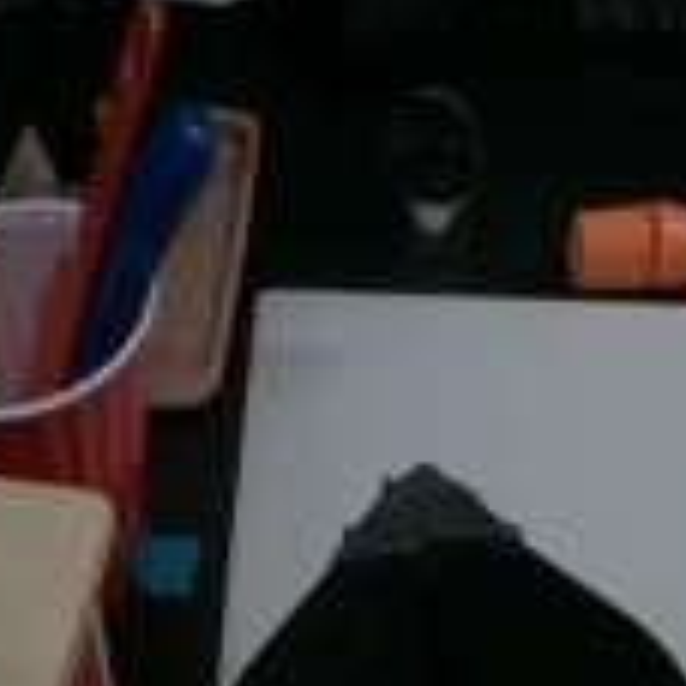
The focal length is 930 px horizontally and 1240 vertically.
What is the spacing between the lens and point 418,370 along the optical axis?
506mm

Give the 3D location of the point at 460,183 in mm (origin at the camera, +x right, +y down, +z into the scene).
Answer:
(75, -76, 590)

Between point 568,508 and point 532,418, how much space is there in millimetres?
49

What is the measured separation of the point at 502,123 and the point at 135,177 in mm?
384

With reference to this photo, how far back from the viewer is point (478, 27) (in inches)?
28.26

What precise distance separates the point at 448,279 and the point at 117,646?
0.836 feet

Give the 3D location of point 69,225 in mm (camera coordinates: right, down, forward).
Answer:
(-111, -35, 384)

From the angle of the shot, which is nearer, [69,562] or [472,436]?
[69,562]

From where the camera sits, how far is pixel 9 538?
0.895 feet

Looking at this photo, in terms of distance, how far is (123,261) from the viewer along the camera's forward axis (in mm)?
343

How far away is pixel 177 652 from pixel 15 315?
0.127 meters

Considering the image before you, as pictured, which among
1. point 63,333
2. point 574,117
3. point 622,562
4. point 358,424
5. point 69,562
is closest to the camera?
point 69,562

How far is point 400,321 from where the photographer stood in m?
0.530

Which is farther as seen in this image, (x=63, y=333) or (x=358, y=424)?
(x=358, y=424)

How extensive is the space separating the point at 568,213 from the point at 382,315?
0.482ft

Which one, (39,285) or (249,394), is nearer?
(39,285)

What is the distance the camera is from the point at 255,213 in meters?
0.595

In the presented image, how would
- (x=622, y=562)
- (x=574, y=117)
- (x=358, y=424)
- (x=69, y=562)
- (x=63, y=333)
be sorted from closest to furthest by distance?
(x=69, y=562) < (x=63, y=333) < (x=622, y=562) < (x=358, y=424) < (x=574, y=117)

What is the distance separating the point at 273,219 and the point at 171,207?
0.870 ft

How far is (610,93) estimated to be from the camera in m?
0.687

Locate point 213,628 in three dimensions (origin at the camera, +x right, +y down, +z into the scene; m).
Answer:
(-0.056, 0.094, 0.408)

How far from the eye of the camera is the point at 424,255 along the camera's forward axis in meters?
0.567

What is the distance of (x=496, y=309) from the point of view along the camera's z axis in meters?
0.535
